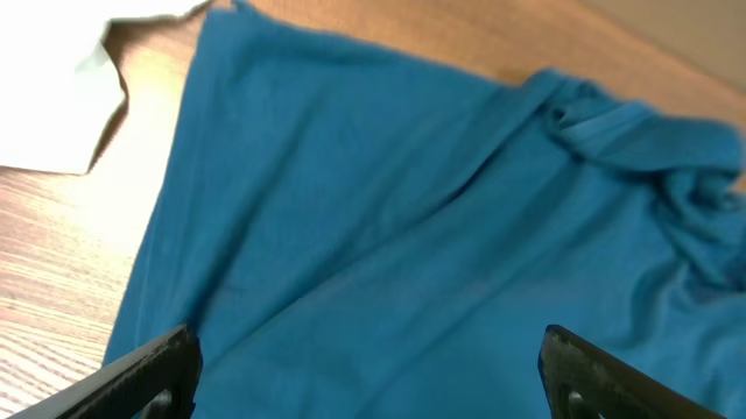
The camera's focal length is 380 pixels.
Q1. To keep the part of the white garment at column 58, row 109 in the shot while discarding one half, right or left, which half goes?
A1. right

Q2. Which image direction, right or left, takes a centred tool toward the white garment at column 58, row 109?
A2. left

